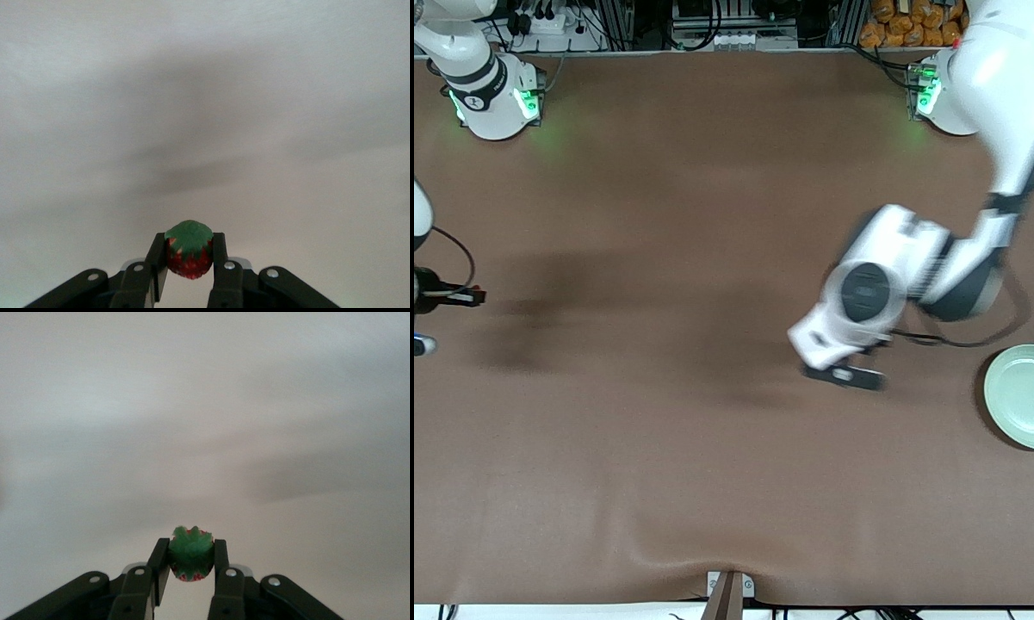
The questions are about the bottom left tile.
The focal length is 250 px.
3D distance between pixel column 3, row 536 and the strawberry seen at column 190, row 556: 0.302 m
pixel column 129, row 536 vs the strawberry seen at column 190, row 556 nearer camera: the strawberry seen at column 190, row 556
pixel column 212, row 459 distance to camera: 0.254 m
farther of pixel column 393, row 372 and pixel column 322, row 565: pixel column 322, row 565
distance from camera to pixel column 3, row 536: 0.310 m
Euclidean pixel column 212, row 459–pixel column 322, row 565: 0.175 m
